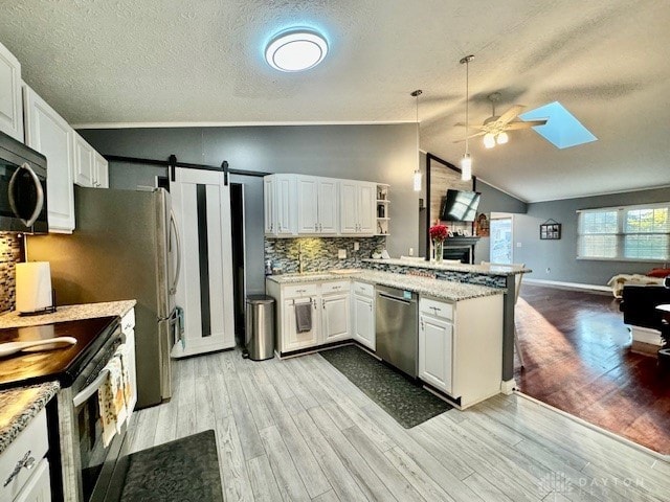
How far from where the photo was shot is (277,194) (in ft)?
11.9

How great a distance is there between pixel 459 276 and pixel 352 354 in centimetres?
157

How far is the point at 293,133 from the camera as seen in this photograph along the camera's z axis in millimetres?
4016

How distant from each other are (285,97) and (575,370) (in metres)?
4.16

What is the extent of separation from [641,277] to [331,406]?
24.1ft

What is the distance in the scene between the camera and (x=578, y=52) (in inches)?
120

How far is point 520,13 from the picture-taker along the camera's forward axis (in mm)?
2217

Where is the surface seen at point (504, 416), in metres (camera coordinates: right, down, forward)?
(1.33, 1.30, 2.24)

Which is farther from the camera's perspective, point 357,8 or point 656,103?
point 656,103

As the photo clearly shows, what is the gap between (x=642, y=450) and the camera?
1842 millimetres

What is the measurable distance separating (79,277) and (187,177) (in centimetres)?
169

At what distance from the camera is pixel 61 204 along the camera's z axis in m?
1.91

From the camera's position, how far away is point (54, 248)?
2.12m

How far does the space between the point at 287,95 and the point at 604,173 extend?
732 cm

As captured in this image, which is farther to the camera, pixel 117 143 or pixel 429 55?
pixel 117 143

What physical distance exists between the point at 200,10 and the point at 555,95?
470cm

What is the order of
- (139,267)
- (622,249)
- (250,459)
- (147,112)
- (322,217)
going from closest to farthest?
(250,459) < (139,267) < (147,112) < (322,217) < (622,249)

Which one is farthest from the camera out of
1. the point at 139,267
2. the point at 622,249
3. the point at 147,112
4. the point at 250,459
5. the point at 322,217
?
the point at 622,249

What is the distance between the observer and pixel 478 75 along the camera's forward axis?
327 cm

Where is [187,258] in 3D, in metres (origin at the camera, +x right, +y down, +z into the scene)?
(-1.76, 0.09, 3.40)

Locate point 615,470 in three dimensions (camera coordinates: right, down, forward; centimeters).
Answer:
(167, 131, 170)

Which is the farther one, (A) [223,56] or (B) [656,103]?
(B) [656,103]

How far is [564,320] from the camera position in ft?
15.7
